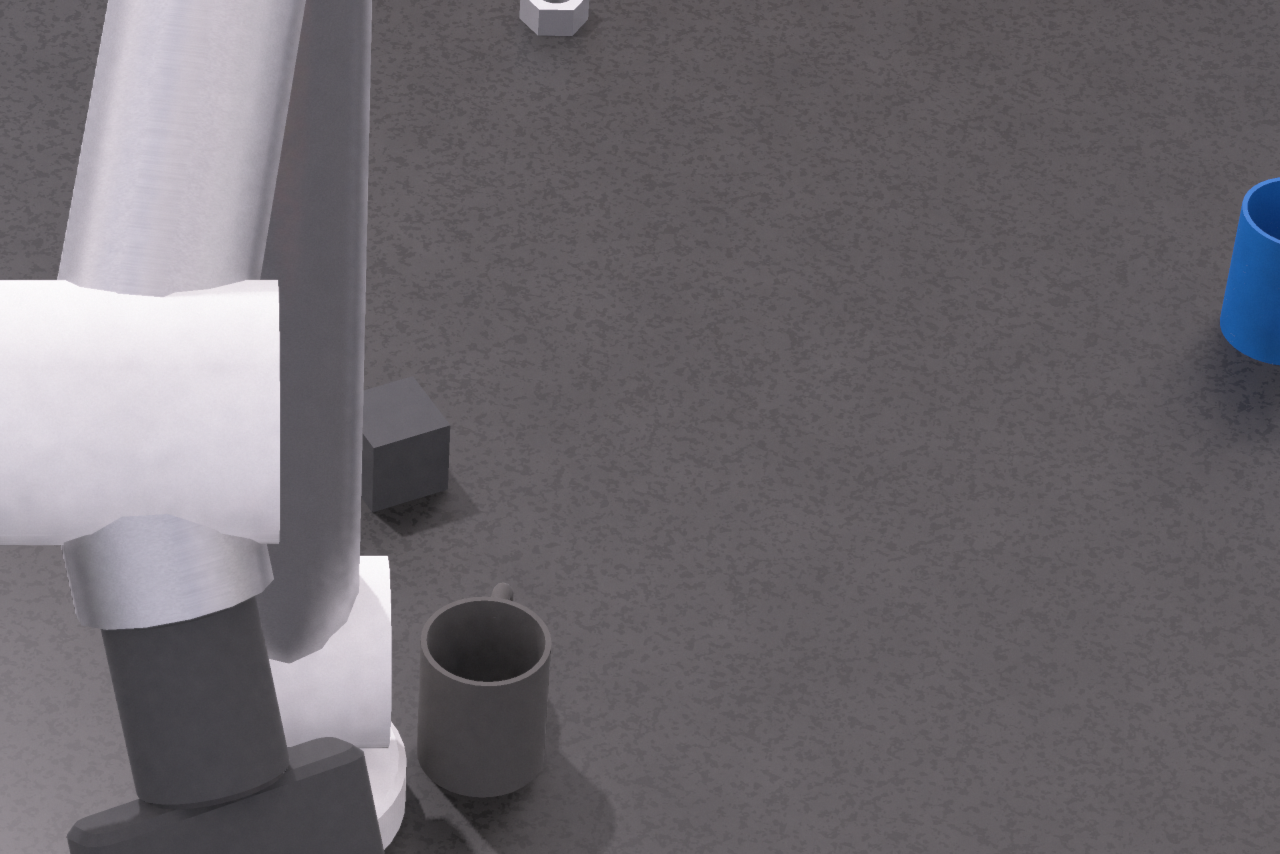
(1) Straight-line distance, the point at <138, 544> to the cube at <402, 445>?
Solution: 0.79 m
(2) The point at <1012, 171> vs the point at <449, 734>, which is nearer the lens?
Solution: The point at <449, 734>
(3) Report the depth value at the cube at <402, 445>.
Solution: 2.22 m
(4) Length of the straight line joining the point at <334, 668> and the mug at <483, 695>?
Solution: 0.11 m
